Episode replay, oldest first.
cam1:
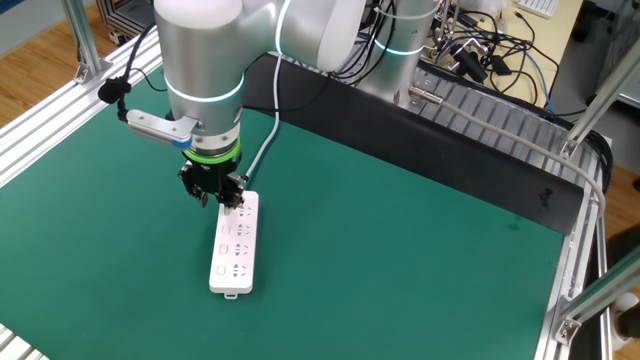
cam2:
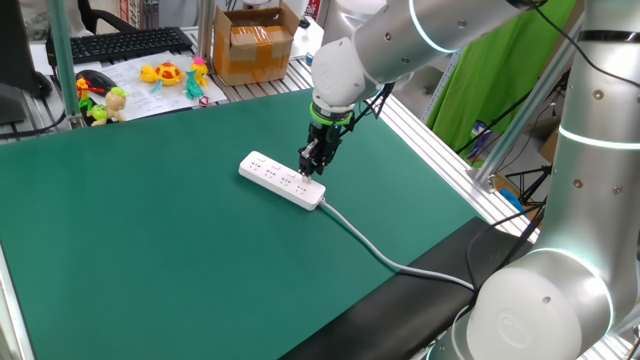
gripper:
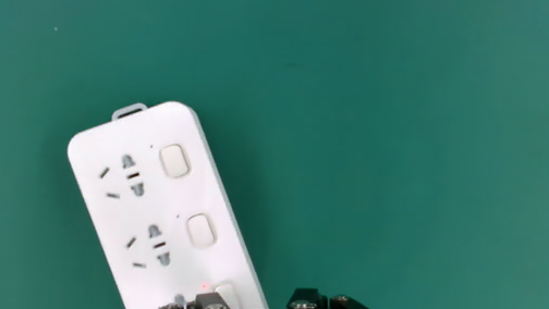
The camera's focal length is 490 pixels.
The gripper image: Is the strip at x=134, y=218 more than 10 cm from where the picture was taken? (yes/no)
yes
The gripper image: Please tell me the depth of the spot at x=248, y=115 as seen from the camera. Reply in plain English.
About 30.7 cm.
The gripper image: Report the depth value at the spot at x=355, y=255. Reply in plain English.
The camera is 30.9 cm from the spot at x=355, y=255.
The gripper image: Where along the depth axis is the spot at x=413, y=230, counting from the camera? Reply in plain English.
Maybe 31.0 cm.
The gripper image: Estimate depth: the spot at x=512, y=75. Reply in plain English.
Looks like 31.2 cm.
